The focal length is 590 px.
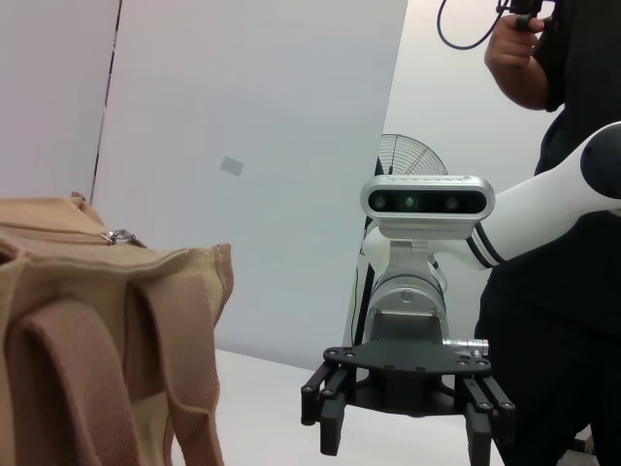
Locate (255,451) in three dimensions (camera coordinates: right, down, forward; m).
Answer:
(-0.044, 0.195, 0.536)

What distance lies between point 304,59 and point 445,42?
161.5 centimetres

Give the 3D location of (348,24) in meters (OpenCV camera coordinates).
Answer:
(0.060, -0.285, 0.804)

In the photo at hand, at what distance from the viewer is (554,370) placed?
0.926 m

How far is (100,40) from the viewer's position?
83.0 cm

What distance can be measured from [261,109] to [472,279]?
1682mm

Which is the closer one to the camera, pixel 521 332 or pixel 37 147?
pixel 37 147

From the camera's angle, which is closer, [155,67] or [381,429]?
[381,429]

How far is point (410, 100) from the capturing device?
228.6cm

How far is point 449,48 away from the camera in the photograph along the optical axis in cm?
226.3

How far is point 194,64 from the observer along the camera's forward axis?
0.839 meters

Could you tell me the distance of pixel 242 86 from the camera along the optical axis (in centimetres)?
83.2

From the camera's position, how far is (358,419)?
655mm

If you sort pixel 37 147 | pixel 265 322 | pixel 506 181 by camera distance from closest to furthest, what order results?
pixel 37 147
pixel 265 322
pixel 506 181

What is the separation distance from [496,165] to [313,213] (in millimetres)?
1639

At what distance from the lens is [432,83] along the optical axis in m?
2.273

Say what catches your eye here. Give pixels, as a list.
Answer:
- fan (412, 156)
- slider (118, 237)
- bag (98, 330)

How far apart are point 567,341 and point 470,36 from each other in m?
1.663
